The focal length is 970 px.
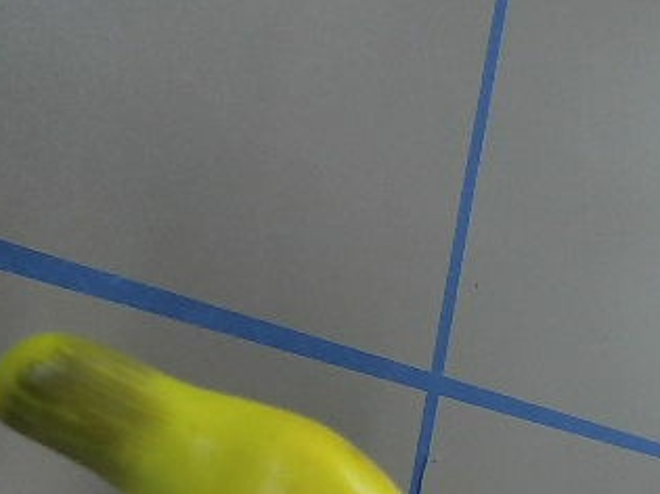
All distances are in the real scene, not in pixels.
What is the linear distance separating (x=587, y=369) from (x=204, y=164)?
0.317 m

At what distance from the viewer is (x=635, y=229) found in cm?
64.7

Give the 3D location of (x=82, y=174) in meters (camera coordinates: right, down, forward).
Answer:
(-0.090, -0.026, 0.350)

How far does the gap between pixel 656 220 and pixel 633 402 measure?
0.122m

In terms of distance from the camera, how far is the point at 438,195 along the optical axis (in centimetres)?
50.0

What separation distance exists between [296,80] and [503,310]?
7.49 inches

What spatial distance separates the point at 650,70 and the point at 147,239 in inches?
16.32

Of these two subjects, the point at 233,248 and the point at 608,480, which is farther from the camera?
the point at 608,480

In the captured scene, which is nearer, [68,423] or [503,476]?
[68,423]

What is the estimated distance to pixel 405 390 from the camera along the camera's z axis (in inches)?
18.93

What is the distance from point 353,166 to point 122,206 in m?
0.129

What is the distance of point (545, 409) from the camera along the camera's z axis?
57.2cm

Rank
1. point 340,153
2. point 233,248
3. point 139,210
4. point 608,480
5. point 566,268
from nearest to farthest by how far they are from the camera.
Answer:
point 139,210 → point 233,248 → point 340,153 → point 566,268 → point 608,480

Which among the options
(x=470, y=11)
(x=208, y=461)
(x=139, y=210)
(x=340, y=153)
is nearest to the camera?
(x=208, y=461)

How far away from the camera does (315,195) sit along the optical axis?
17.19 inches

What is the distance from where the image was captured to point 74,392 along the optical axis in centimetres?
14.1

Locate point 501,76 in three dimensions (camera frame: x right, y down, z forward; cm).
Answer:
(9.1, -9.1, 53.9)

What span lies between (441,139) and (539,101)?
9.3 cm

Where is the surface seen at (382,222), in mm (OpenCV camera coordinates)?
(25, -11, 469)

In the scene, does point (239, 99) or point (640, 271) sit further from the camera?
point (640, 271)

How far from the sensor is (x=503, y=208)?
0.541 meters

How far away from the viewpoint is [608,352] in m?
0.624

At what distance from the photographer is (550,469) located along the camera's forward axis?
1.885 ft
